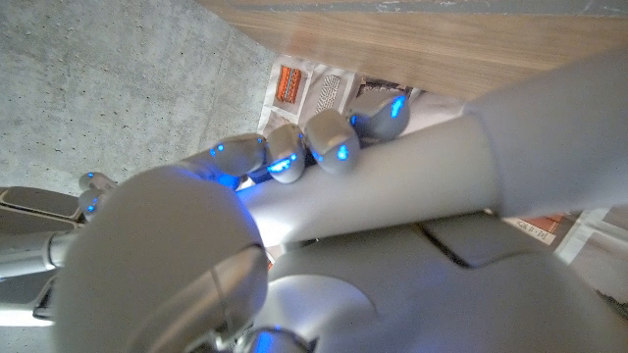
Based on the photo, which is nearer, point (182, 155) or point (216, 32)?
point (216, 32)

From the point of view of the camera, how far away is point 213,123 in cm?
83.9

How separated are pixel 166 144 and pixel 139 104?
139 mm

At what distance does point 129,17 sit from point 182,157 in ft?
1.308

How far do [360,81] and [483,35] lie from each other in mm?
380

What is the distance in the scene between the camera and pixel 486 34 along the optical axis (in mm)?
227

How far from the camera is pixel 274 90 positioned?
2.836 feet

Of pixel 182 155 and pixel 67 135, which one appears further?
pixel 182 155

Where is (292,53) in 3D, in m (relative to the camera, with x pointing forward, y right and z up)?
(0.710, -0.053, 0.386)

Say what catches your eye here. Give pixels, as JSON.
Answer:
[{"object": "white pipe", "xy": [393, 191]}]

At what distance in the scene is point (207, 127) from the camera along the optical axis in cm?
83.4

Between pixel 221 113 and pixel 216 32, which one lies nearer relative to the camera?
pixel 216 32

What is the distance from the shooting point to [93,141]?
0.645 meters

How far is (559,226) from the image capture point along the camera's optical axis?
325mm

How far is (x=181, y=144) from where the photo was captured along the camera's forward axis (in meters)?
0.801

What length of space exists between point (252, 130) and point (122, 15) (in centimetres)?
49.3

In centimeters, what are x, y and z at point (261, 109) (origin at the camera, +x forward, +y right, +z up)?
(92.9, -20.3, 28.7)

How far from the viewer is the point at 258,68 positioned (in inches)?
33.66
